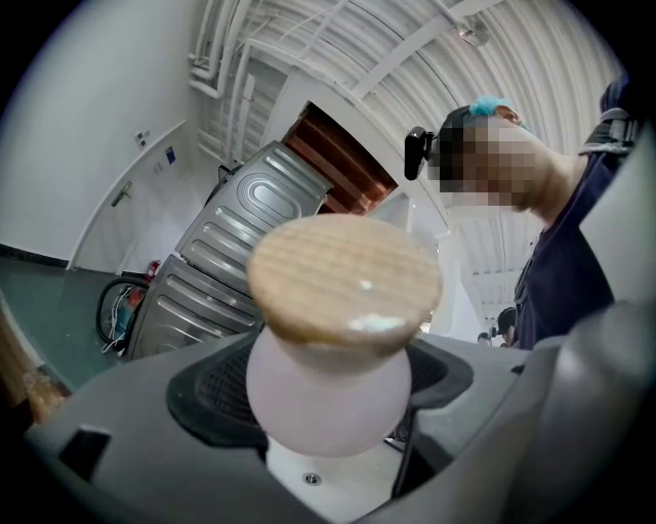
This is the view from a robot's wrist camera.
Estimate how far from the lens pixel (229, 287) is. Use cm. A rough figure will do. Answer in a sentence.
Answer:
The distance between the lens and pixel (229, 287) is 59 cm.
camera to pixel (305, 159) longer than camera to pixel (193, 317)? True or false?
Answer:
true
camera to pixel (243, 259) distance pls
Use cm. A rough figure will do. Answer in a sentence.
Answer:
By my estimate, pixel (243, 259) is 64 cm from the camera.
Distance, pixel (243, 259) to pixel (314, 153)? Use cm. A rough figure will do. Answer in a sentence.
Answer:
The straight-line distance between pixel (243, 259) and pixel (314, 153) is 141 cm.
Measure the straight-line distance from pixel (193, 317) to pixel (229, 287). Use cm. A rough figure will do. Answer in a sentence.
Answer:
In the real scene, pixel (193, 317) and pixel (229, 287) are separated by 20 cm, point to point.
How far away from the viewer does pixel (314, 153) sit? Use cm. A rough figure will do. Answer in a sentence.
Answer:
The estimated depth of pixel (314, 153) from the camera is 145 cm.
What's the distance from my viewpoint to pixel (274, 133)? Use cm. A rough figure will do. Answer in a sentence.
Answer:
Measured from the camera, pixel (274, 133) is 135 cm away.
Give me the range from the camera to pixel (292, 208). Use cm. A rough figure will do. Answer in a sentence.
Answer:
By my estimate, pixel (292, 208) is 80 cm from the camera.
